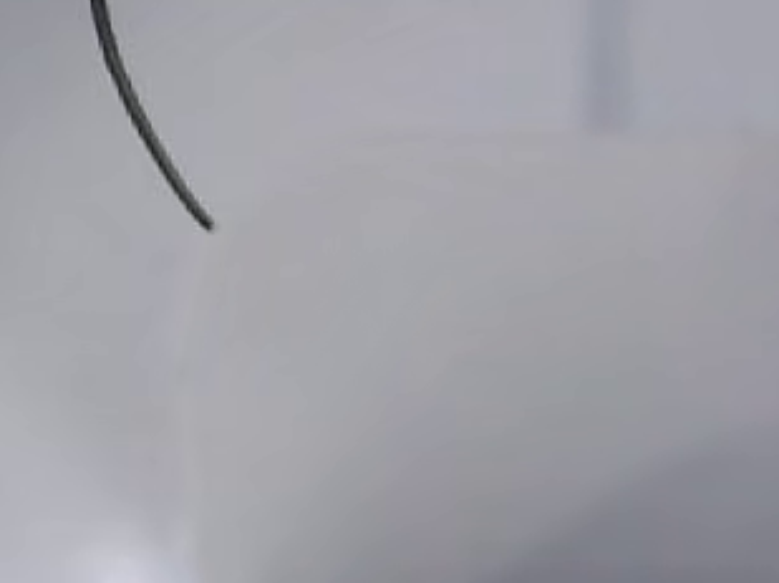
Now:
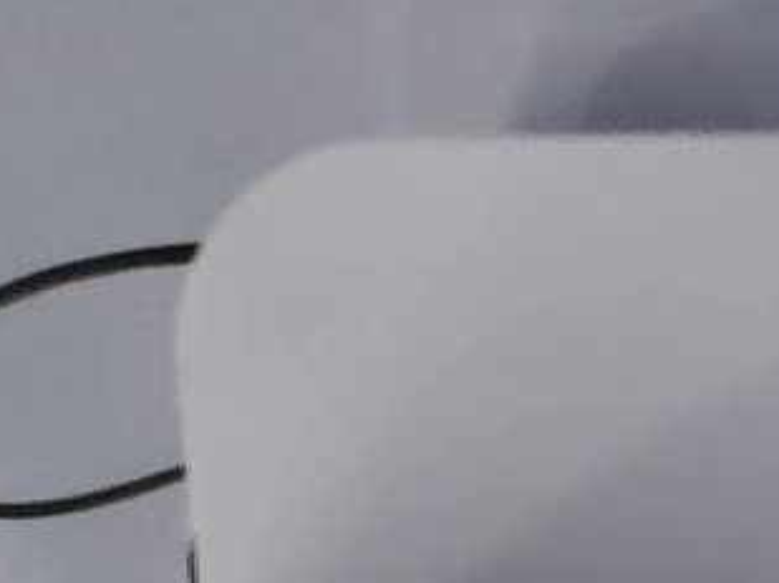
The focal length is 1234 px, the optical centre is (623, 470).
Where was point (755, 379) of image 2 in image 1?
out of view
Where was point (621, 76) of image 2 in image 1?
out of view
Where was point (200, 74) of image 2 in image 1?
out of view
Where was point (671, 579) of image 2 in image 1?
out of view
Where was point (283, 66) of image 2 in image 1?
out of view
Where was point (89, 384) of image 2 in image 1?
out of view
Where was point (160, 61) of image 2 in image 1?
out of view
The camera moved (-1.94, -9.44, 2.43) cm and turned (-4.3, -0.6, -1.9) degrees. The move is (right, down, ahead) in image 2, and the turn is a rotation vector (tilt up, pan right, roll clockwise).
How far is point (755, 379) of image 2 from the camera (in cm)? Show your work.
In image 1: out of view, so can't triangulate
Estimated depth ≈ 9.0 cm
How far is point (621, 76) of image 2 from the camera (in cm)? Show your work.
In image 1: out of view, so can't triangulate
Estimated depth ≈ 13.4 cm
